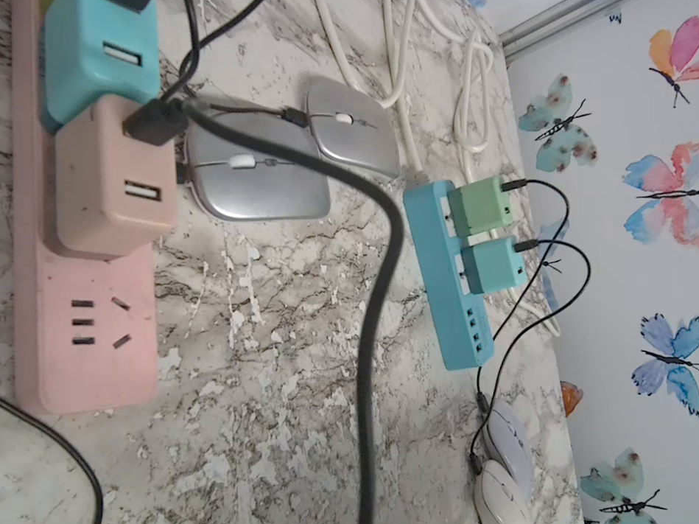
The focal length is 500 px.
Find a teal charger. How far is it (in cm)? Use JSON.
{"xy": [103, 42], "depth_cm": 15.6}
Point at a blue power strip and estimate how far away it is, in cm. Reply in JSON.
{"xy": [457, 309], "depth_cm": 43.9}
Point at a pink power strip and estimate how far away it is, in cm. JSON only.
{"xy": [84, 303], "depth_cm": 18.2}
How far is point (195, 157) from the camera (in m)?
0.254
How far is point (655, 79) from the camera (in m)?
0.729
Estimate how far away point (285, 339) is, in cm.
29.9
